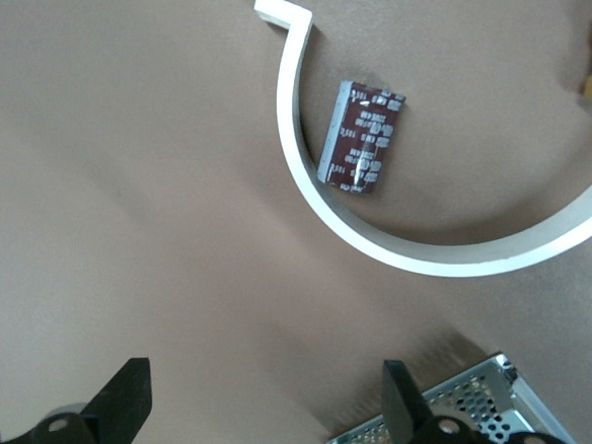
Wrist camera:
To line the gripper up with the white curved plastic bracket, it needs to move 13.7 centimeters right.
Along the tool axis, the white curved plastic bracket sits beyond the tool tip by 0.9 centimeters.
